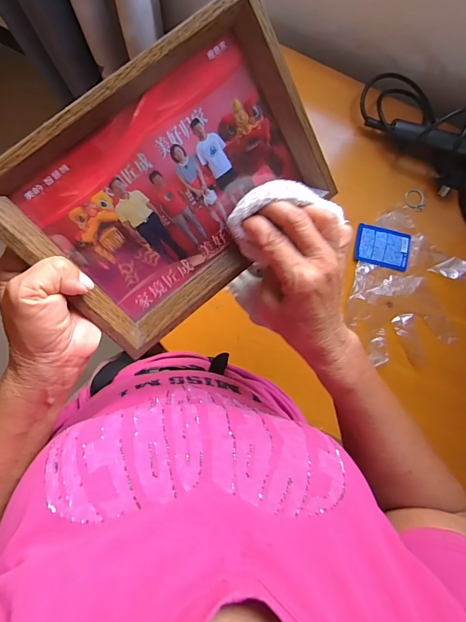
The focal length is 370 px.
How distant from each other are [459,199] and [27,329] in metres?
0.651

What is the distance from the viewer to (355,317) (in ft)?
1.957

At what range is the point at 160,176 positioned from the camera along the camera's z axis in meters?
0.258

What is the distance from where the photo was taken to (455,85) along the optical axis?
56.5 centimetres

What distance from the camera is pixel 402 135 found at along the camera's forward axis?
548 mm

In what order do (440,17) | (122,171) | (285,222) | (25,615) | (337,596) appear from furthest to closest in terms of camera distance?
(440,17) > (285,222) > (122,171) > (337,596) > (25,615)

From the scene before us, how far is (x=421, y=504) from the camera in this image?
33.3 cm

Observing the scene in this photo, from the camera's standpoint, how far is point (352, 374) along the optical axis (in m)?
0.311

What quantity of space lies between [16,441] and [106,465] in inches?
2.90

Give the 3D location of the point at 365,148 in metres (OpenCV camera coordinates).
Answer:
(0.221, -0.275, 0.605)

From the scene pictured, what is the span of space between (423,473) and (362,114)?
50.4 cm

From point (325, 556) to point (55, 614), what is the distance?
139 millimetres

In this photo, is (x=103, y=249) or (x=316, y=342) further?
(x=316, y=342)

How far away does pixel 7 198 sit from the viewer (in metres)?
0.217

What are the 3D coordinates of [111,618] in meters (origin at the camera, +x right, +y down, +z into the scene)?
(-0.055, 0.135, 0.179)

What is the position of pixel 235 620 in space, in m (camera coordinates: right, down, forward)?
(0.000, 0.138, 0.187)

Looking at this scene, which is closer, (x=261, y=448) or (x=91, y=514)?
(x=91, y=514)

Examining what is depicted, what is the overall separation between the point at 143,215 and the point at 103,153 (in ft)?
0.174

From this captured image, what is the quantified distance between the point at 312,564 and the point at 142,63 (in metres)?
0.300

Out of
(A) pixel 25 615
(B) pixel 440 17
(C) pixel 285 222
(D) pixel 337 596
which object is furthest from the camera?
(B) pixel 440 17

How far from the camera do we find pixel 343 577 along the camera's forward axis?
0.217 meters

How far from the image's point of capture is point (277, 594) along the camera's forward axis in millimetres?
196

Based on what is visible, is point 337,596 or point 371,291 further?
point 371,291
